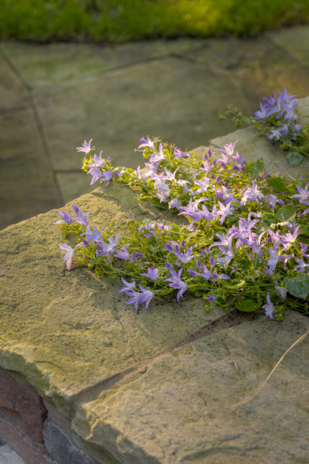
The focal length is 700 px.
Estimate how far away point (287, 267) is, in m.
0.796
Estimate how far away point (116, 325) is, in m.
0.772
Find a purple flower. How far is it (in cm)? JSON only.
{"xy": [183, 255], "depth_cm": 78.5}
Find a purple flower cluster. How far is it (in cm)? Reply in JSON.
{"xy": [280, 115], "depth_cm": 99.1}
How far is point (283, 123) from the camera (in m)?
0.992
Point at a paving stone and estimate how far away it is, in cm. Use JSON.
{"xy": [134, 110], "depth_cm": 175.3}
